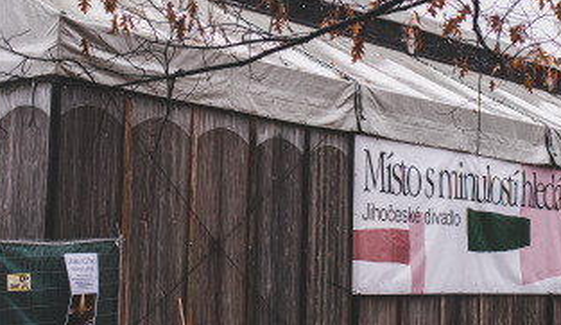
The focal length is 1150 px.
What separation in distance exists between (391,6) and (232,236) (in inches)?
194

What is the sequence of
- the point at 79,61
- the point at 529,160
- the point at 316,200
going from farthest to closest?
1. the point at 529,160
2. the point at 316,200
3. the point at 79,61

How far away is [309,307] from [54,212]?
3831 mm

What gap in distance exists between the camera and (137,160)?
11.5 meters

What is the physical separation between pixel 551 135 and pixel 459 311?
3.32m

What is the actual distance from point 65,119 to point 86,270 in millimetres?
1516

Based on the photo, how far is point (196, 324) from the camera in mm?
11937

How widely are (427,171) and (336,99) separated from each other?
2.05 m

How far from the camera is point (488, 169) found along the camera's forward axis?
1614 cm

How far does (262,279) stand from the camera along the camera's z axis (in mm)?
12756

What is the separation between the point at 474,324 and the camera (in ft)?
52.1

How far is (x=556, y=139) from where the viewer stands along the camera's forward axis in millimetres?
17408

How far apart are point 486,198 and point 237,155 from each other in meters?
4.81

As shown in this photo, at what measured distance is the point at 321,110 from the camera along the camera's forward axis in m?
13.4

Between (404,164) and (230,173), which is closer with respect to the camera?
(230,173)

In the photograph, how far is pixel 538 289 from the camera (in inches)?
668

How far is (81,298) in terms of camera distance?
10.0 meters

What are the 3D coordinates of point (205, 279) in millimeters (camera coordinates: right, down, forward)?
(-790, 1219, 12083)

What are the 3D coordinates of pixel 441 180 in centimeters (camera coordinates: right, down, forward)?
(211, 23, 1522)

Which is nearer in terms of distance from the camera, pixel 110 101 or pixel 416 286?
pixel 110 101

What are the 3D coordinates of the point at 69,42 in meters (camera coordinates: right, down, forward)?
(-1.97, -1.12, 10.64)

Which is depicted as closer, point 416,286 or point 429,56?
point 416,286

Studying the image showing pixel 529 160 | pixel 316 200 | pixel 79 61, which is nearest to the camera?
pixel 79 61
